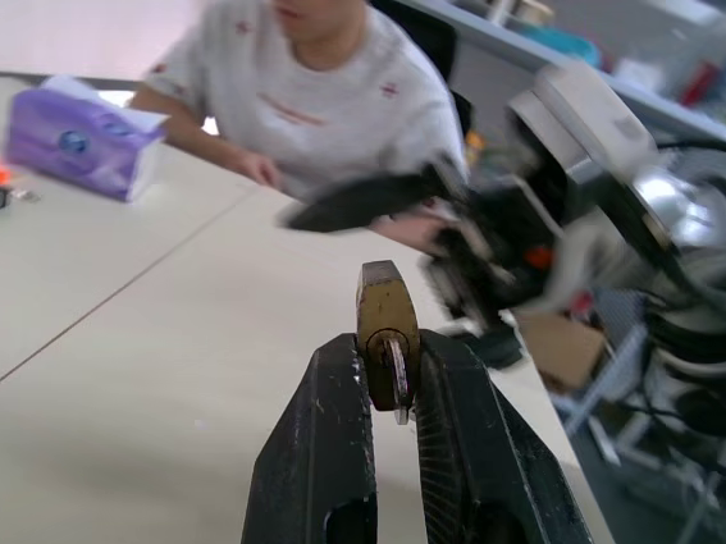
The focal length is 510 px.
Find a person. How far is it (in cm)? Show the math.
Location: (324, 78)
Endpoints: (132, 99), (453, 99)
Apparent size = 453 − 132 = 321 px
Physical size ≈ 53.1 cm
Depth = focal length × physical size ÷ apparent size = 510 × 53.1 ÷ 321 = 84.4 cm
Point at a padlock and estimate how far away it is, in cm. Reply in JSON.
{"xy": [386, 321], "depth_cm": 9.7}
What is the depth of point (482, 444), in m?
0.07
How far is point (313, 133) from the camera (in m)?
0.81
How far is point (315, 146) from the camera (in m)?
0.81
